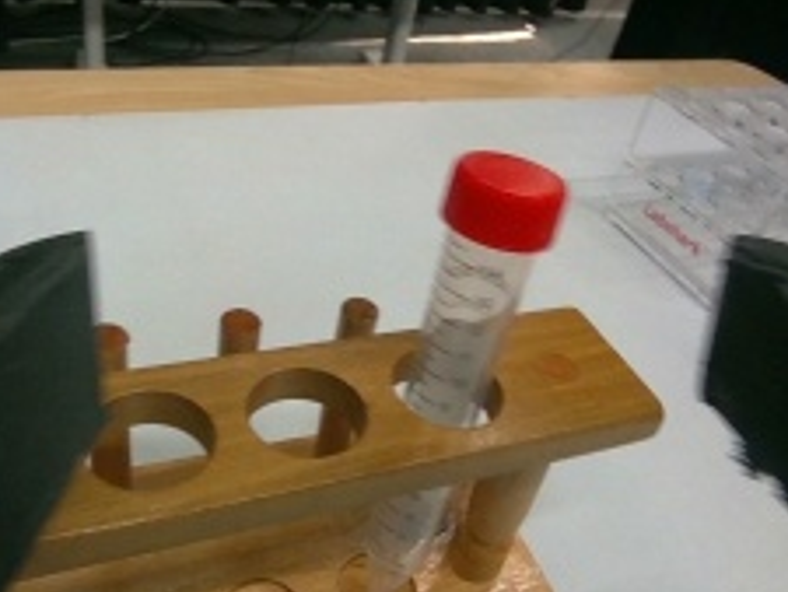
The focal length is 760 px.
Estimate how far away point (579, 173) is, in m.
0.427
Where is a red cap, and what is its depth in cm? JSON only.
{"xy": [506, 194], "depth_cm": 12.8}
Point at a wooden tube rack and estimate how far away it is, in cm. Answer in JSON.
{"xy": [194, 569], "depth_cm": 18.9}
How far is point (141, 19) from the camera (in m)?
2.053
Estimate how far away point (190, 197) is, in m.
0.345
